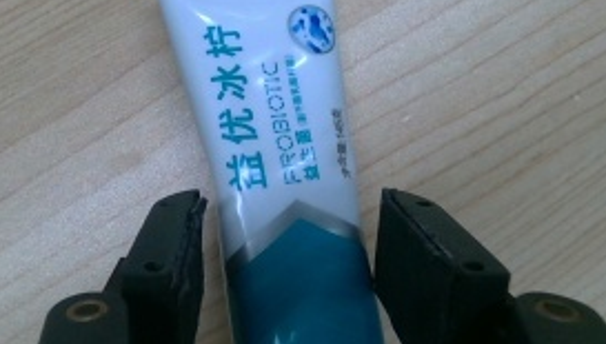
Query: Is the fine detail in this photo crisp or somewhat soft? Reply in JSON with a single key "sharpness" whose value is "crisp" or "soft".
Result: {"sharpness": "soft"}
Query: Along the viewing direction, how far away is the tube located at (291,225)?
Result: 8.8 centimeters.
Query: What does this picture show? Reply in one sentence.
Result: A white and teal tube with Chinese lettering and the word PROBIOTIC lies on a light wood-grain surface between two dark gripper fingers.
Query: distance the tube located at (291,225) and point (440,83)
Result: 6.6 centimeters.
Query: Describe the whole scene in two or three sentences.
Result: A gripper's two black fingers reach in from the bottom of the view, one on either side of a white and teal tube. The tube carries teal Chinese characters and a round blue emblem. Beneath it is a pale surface with a wood-grain pattern, and no other loose objects are in view.
Query: Tell me the distance from the viewpoint to point (402,278).
Result: 8.7 centimeters.
Query: Give the depth of point (447,251) relative to the camera.
Result: 7.6 centimeters.
